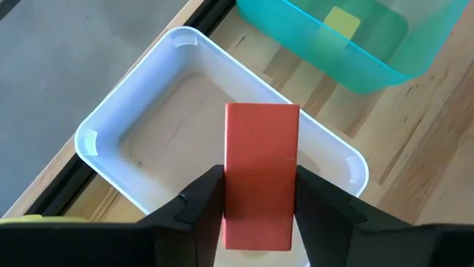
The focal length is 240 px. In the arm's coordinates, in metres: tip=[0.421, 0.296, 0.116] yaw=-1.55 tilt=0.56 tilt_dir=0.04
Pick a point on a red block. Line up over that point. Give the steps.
Red block: at (261, 174)
Where the gripper would land: (260, 177)
Offset right in the image ≈ -0.001 m
Offset up in the image ≈ 0.001 m
Image right, in the arm's axes = (cos(yaw), sin(yaw)) = (cos(-1.55), sin(-1.55)) = (0.021, -1.000)
Image up, in the arm's axes = (-sin(yaw), cos(yaw)) = (1.000, 0.021)
Move = offset right · image right + offset up · image up = -0.001 · (0.021, -1.000) + 0.001 · (1.000, 0.021) = (0.001, 0.001) m
New position = tip + move = (0.421, 0.296) + (0.001, 0.001) = (0.422, 0.297) m
Distance to move = √(0.001² + 0.001²) = 0.001 m
Lined up already (within 0.02 m)? 0.001 < 0.02, so yes
